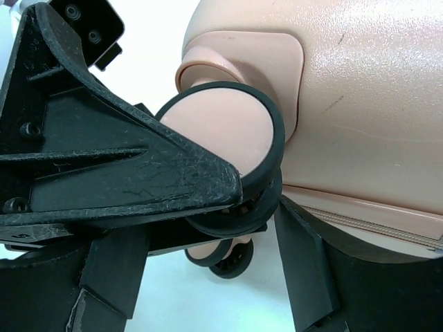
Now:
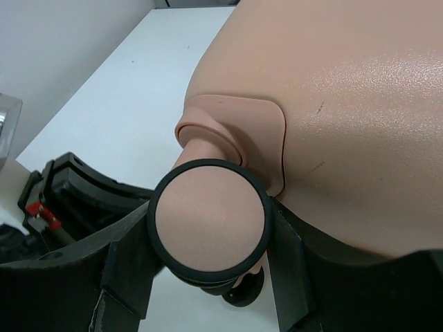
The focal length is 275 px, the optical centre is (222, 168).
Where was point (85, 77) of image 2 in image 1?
hidden
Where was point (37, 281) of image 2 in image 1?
on the gripper
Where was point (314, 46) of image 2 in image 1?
out of view
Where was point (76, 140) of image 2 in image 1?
hidden
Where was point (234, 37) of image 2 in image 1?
out of view
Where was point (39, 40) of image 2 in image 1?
out of view
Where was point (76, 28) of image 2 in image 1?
out of view
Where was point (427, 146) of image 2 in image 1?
out of view
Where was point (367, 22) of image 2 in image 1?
out of view
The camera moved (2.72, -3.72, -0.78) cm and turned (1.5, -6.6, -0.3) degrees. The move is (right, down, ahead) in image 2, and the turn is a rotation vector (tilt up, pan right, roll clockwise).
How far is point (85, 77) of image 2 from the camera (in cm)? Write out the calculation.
In image 1: hidden, so can't triangulate
Estimated depth: about 70.9 cm
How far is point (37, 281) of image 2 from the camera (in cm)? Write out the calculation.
In image 1: it moves with the camera, so can't triangulate
Estimated depth: about 4.8 cm
